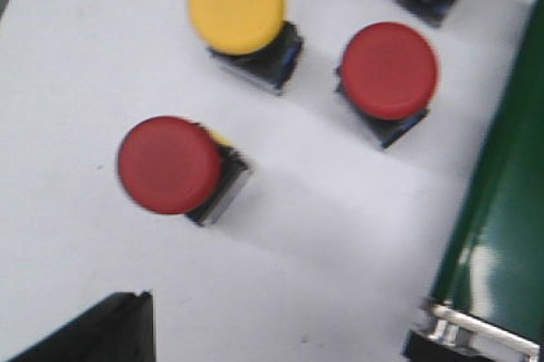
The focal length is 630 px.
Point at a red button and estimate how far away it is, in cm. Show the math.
Location: (170, 157)
Edge pixels: (117, 165), (221, 165)
Size in pixels = 221 − 117 = 104 px
Physical size ≈ 3.8 cm
Distance = focal length × physical size / size in pixels = 630 × 3.8 / 104 = 23.0 cm
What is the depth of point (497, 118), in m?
0.256
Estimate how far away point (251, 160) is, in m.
0.316
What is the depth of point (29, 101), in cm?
31.8
